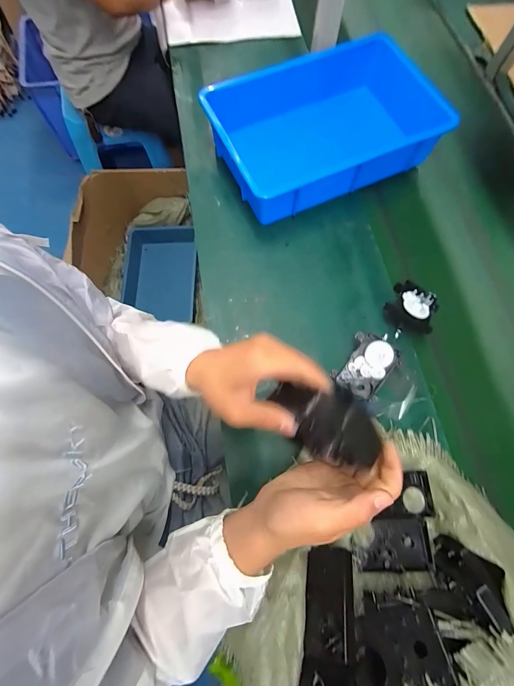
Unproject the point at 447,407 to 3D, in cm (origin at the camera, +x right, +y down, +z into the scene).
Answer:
(42.7, 14.5, 66.0)

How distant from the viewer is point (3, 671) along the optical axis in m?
0.183

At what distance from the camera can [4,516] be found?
0.195 meters

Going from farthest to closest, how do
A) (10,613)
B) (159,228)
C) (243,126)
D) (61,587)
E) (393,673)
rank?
(159,228) > (243,126) > (393,673) > (61,587) > (10,613)

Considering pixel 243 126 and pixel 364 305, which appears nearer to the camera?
pixel 364 305

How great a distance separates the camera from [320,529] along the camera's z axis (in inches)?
9.14

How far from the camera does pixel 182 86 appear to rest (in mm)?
701

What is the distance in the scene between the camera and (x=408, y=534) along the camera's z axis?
0.407m

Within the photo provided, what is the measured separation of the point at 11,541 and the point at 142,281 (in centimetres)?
113.3

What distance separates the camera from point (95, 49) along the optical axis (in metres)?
0.810

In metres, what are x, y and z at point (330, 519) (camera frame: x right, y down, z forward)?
(0.058, 0.138, 0.230)

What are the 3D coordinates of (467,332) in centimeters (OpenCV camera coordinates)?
(48.2, -2.5, 67.3)

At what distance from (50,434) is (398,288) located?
1.762 ft

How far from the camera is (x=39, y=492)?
22.1cm

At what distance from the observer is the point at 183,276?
1.210 metres

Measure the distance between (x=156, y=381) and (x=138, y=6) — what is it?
92.1 centimetres

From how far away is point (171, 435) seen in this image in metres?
0.528

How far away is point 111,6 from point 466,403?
1199 mm

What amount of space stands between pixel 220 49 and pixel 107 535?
1.048 metres

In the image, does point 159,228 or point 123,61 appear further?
point 159,228

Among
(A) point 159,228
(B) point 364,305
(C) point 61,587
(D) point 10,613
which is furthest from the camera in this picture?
(A) point 159,228

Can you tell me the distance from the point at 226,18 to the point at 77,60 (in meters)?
0.430

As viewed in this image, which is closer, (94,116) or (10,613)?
(10,613)
